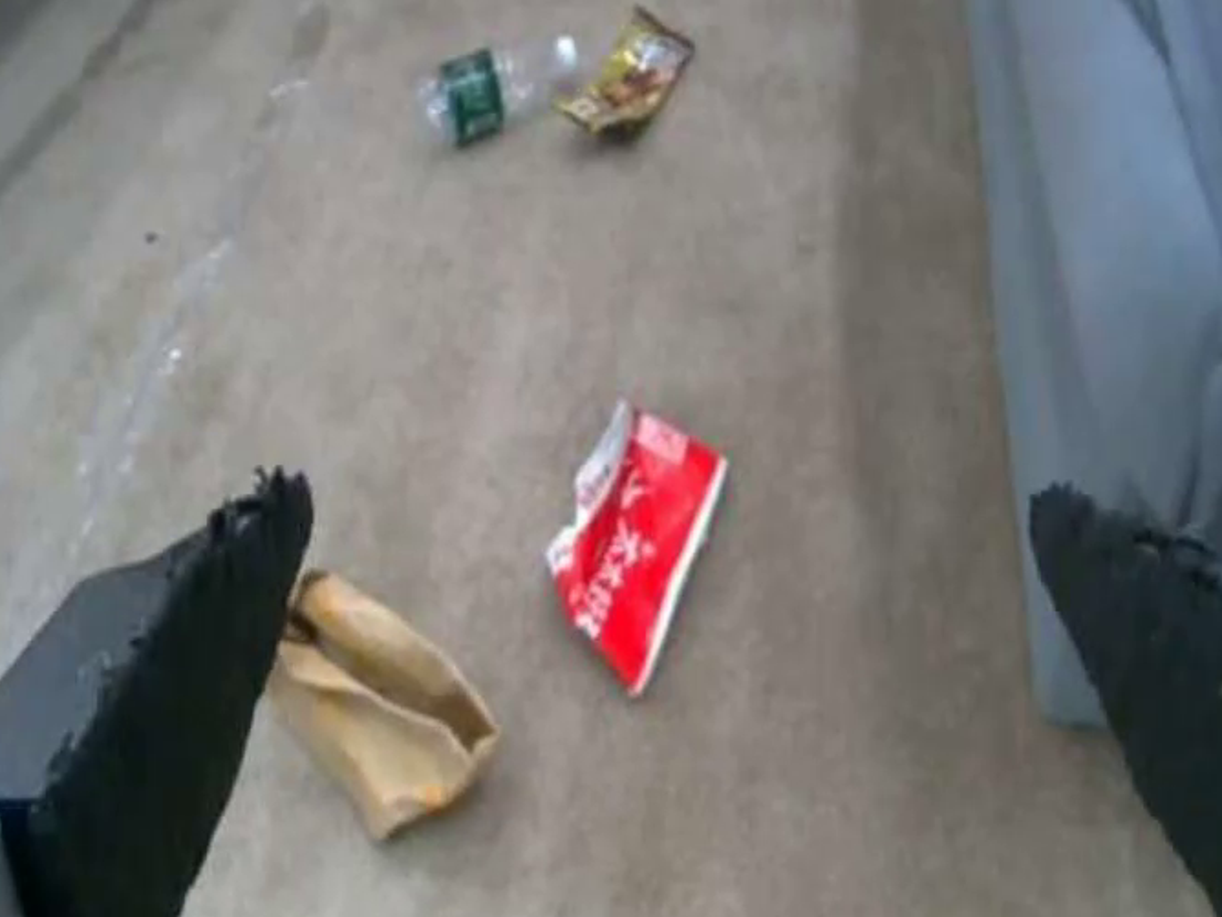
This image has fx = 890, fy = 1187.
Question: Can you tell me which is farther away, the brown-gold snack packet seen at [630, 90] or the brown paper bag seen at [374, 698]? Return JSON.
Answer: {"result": "brown-gold snack packet"}

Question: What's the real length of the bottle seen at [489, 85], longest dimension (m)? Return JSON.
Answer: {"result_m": 0.177}

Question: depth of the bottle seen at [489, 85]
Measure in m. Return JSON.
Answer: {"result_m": 0.928}

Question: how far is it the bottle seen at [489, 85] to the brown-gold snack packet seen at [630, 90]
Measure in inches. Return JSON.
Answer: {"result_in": 6.0}

